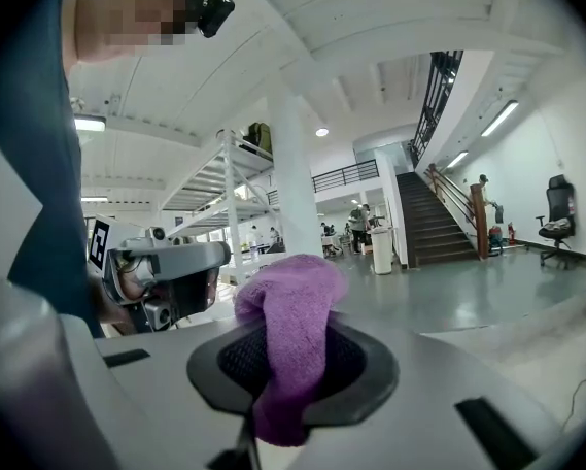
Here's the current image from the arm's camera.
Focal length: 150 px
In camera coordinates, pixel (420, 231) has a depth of 2.731 m.
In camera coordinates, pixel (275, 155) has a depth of 1.209 m.
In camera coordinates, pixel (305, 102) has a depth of 4.937 m.
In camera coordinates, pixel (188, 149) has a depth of 2.118 m.
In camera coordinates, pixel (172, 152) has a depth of 2.082 m.
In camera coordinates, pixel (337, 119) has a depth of 6.140 m.
